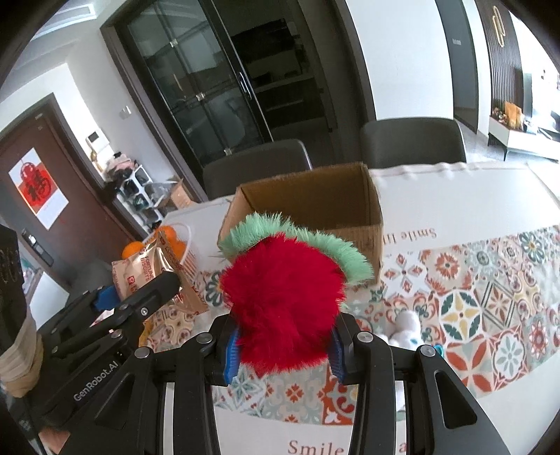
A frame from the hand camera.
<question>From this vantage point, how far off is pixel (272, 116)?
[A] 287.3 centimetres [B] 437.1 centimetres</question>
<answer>A</answer>
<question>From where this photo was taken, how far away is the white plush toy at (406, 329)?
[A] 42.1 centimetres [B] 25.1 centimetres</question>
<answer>B</answer>
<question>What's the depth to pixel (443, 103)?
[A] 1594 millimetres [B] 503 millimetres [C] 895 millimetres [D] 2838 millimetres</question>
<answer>C</answer>
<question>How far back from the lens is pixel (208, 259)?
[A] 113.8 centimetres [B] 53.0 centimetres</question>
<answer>B</answer>
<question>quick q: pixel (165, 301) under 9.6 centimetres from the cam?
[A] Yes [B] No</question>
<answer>B</answer>
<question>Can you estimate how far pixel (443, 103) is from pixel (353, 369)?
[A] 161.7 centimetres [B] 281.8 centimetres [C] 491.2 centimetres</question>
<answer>A</answer>
